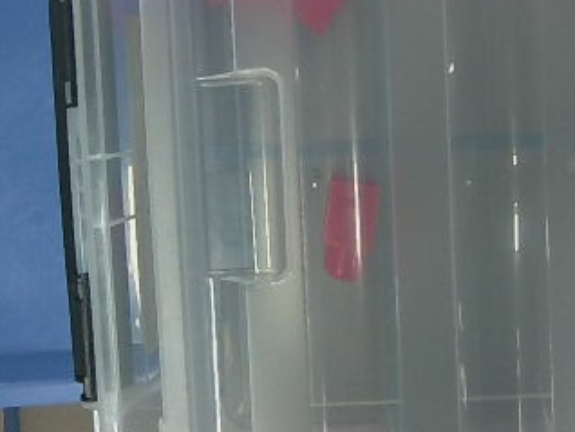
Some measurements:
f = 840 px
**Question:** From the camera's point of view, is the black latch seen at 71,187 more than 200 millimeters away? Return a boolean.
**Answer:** True

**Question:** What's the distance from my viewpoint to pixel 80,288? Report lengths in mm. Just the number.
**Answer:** 329

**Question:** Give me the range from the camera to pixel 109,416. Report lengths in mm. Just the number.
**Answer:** 326

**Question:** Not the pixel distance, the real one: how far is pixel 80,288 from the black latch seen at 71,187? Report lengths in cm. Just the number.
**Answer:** 3.9

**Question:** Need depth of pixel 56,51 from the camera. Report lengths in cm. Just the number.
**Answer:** 32.6

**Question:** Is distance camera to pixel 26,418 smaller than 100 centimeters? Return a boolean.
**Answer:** True

